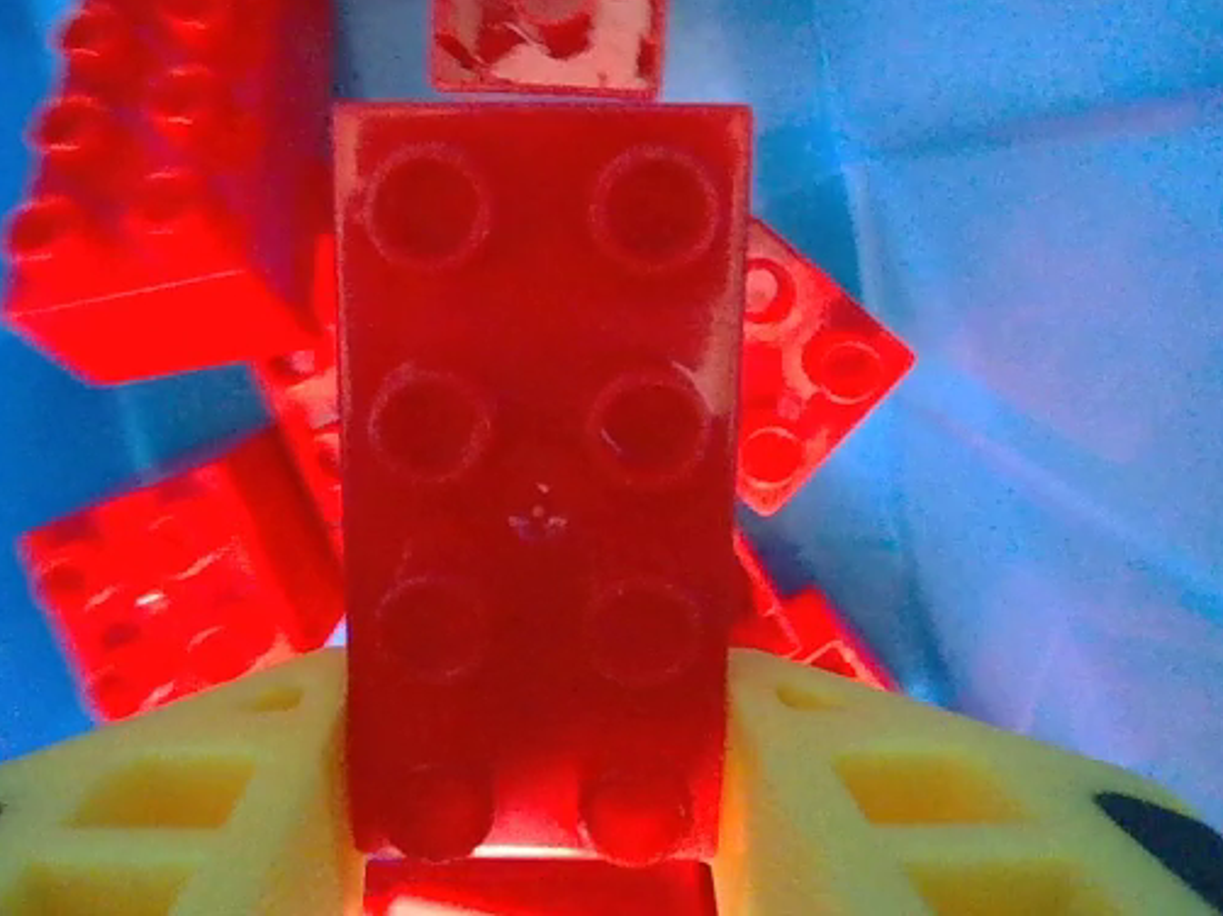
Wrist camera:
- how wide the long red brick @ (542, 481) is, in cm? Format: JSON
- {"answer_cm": 3.1}
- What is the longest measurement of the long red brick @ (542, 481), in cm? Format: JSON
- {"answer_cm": 5.8}
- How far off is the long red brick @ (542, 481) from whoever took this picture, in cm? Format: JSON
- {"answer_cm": 7.5}
